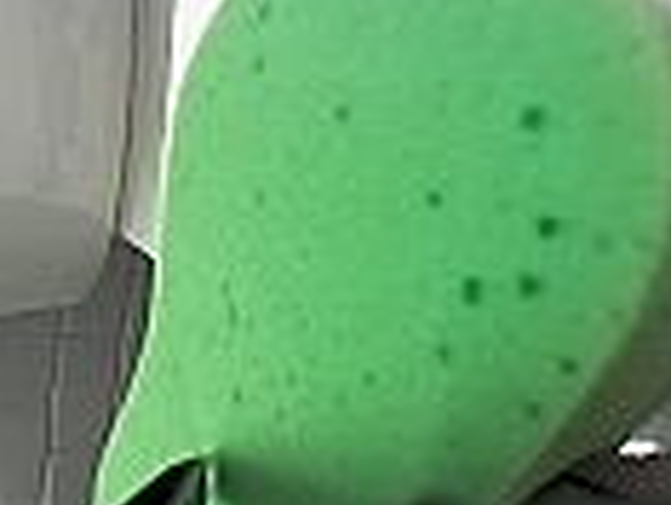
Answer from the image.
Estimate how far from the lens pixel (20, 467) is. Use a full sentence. Seen from the camera, pixel (20, 467) lies at a depth of 57 centimetres.
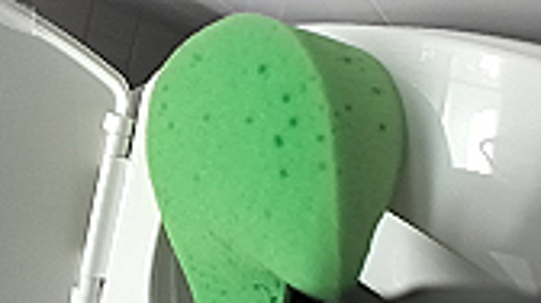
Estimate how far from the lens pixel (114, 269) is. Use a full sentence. Seen from the camera, pixel (114, 269) lies at a depth of 30 centimetres.
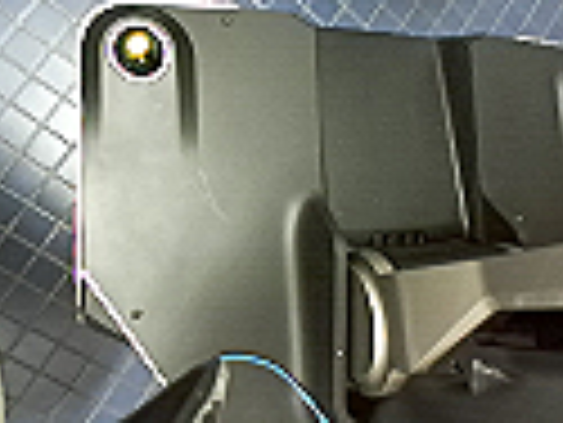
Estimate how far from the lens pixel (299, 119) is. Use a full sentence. Seen from the camera, pixel (299, 119) lies at a depth of 41 centimetres.
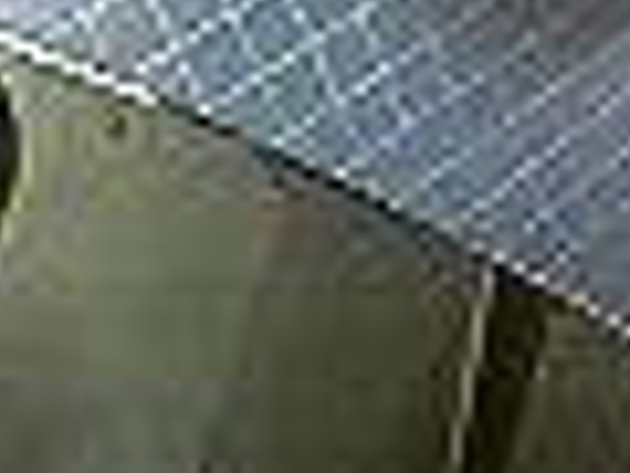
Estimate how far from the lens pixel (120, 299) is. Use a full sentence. Seen from the camera, pixel (120, 299) lies at a depth of 40 centimetres.
